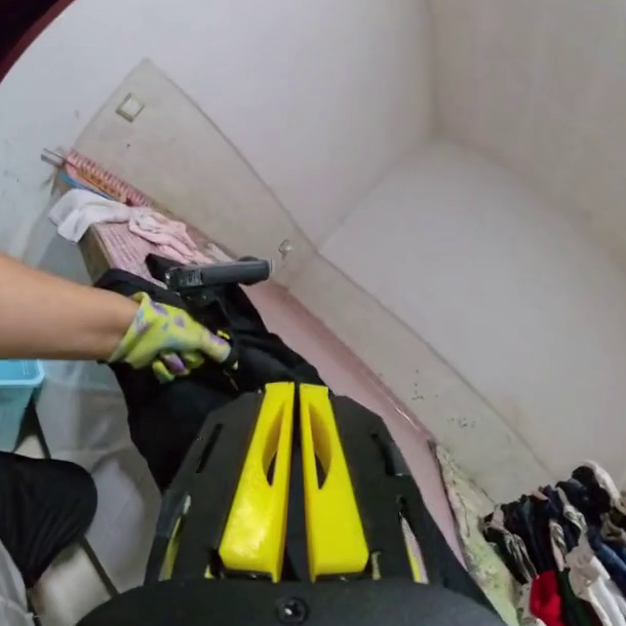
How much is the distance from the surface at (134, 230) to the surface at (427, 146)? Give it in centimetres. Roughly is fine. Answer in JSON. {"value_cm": 280}
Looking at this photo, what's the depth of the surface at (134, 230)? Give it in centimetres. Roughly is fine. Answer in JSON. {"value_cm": 78}
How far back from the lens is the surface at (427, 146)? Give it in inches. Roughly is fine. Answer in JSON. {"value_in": 101}
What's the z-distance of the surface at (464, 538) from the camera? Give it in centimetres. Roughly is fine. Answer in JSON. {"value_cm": 67}
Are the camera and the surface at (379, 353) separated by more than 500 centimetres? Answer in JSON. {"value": false}
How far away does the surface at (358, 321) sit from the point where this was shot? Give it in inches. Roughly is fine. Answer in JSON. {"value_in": 94}
